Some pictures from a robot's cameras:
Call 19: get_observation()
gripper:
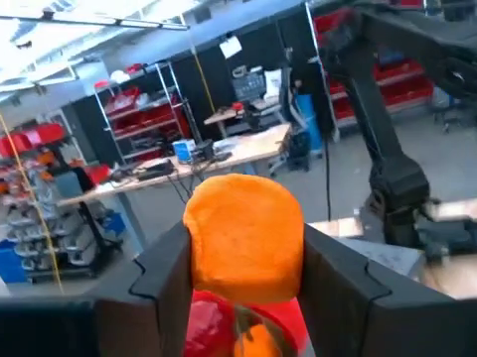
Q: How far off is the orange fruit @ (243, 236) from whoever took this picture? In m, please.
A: ~0.09 m
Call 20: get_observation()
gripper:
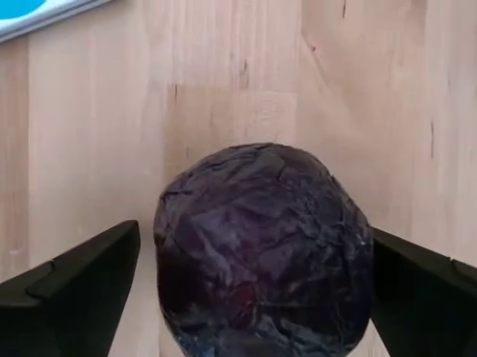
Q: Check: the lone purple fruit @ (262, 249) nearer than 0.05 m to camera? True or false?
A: False
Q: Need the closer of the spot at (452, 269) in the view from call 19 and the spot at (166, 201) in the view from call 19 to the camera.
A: The spot at (452, 269) in the view from call 19
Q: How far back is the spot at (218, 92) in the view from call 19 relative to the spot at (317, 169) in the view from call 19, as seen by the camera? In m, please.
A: ~0.73 m
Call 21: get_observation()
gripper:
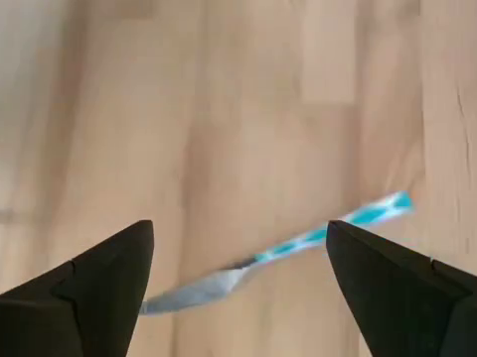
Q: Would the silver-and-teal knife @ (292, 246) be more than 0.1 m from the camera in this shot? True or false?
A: True
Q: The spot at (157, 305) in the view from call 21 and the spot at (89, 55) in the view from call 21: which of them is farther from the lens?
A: The spot at (89, 55) in the view from call 21
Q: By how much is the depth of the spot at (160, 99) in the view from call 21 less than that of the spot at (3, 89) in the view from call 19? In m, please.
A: 4.16 m
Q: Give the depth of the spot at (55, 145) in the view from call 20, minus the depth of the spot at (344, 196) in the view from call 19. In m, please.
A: -2.71 m
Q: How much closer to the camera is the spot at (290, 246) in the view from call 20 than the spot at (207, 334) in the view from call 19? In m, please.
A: 0.20 m
